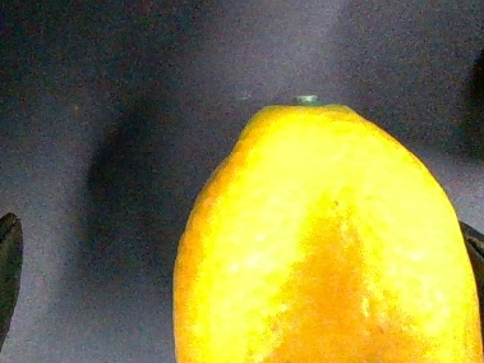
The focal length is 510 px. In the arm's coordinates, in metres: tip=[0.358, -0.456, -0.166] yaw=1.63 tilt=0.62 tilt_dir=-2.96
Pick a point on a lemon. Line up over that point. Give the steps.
Lemon: at (330, 271)
Going straight down, the gripper lands at: (229, 236)
Gap right in the image ≈ 0.015 m
Gap up in the image ≈ -0.002 m
Image right, in the arm's axes = (cos(yaw), sin(yaw)) = (cos(1.63), sin(1.63)) = (-0.059, 0.998)
Image up, in the arm's axes = (-sin(yaw), cos(yaw)) = (-0.998, -0.059)
Move = gap right × image right + gap up × image up = 0.015 × (-0.059, 0.998) + (-0.002) × (-0.998, -0.059) = (0.001, 0.015) m
New position = tip + move = (0.358, -0.456) + (0.001, 0.015) = (0.359, -0.441) m
Length of the move = √(0.001² + 0.015²) = 0.015 m
Already lined up (within 0.02 m)? 0.015 < 0.02, so yes
